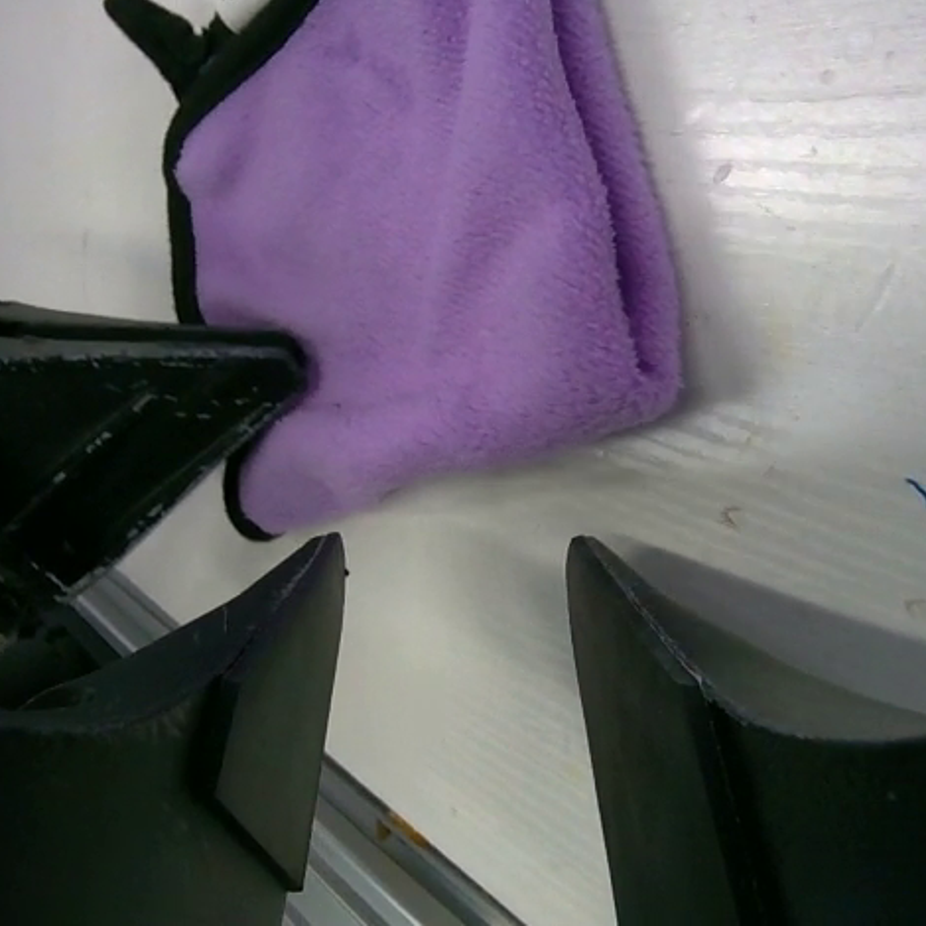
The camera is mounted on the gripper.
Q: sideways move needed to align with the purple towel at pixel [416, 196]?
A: Roughly 0.3 inches left.
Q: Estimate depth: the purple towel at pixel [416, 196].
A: 6.5 inches.
